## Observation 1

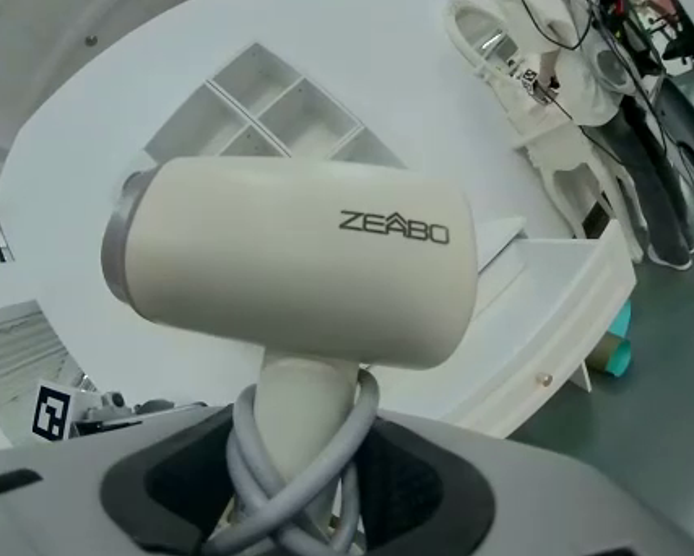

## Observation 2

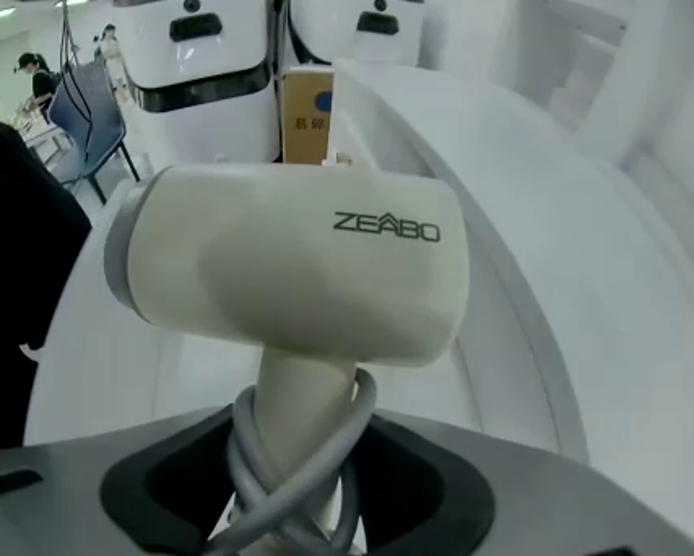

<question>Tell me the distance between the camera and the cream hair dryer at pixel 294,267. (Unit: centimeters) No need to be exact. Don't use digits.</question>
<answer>Seven centimetres</answer>
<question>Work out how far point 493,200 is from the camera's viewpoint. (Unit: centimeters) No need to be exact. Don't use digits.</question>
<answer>Eighteen centimetres</answer>
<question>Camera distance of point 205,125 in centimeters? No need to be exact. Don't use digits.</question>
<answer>Sixty-eight centimetres</answer>
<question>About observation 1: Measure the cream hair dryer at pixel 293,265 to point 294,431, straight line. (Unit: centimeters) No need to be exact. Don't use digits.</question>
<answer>Six centimetres</answer>
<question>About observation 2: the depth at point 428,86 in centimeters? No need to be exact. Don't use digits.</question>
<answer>Thirty-five centimetres</answer>
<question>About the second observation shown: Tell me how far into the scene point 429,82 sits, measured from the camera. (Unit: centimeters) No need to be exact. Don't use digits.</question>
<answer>Thirty-seven centimetres</answer>
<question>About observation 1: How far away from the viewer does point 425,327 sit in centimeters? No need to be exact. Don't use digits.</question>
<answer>Eight centimetres</answer>
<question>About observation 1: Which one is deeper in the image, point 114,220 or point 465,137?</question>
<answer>Point 465,137</answer>
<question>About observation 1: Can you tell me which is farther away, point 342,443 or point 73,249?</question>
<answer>Point 73,249</answer>
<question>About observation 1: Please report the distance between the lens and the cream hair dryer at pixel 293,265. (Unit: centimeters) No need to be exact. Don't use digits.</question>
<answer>Seven centimetres</answer>
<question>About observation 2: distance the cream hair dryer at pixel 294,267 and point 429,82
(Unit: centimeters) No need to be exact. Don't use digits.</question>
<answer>Forty-nine centimetres</answer>
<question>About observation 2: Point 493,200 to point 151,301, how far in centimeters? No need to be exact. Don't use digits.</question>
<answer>Twenty-three centimetres</answer>
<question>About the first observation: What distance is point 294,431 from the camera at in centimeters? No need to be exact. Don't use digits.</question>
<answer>Eight centimetres</answer>
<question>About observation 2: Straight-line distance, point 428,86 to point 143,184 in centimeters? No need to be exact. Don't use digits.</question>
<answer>Forty-five centimetres</answer>
